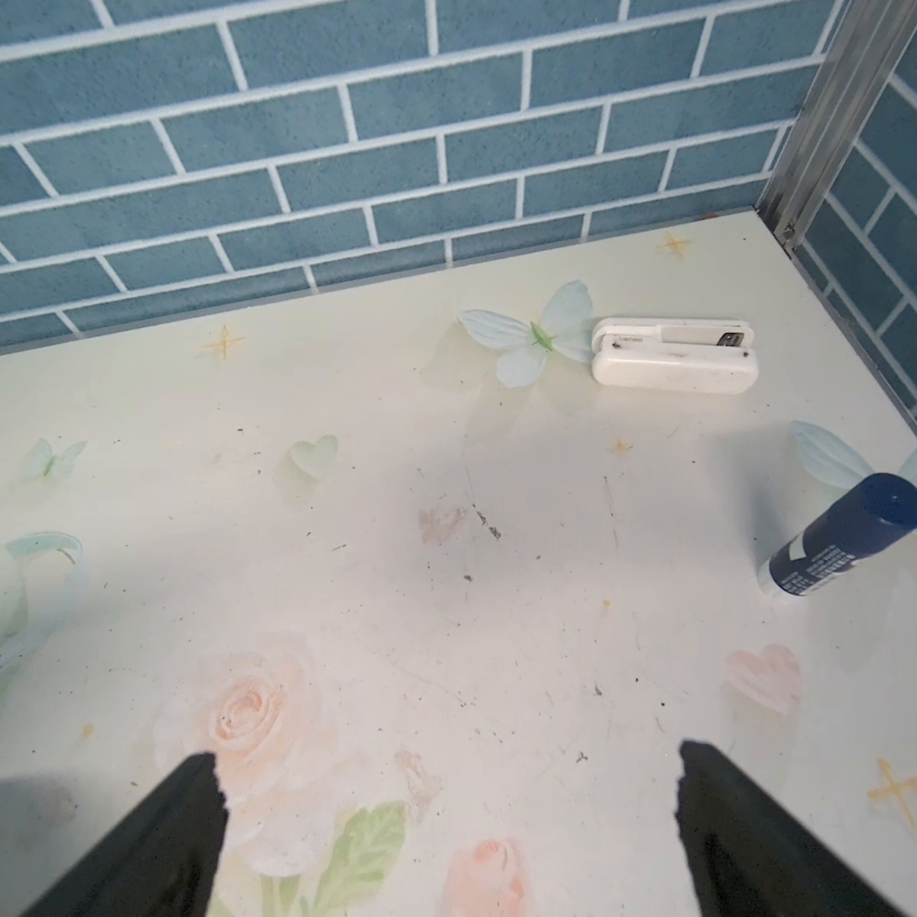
Q: What's the approach-axis offset to the white stapler located at (672, 357) from the fingertips?
a: 28.4 cm b: 45.1 cm
A: a: 28.4 cm
Q: Find the left/right offset of the upright blue tube located at (844, 533) relative to the tips of the gripper.
a: 18.2 cm right b: 18.2 cm left
A: a: 18.2 cm right
Q: How deep is the upright blue tube located at (844, 533) relative to the fingertips, in the gripper's pointing direction?
a: 21.5 cm b: 13.6 cm
A: b: 13.6 cm
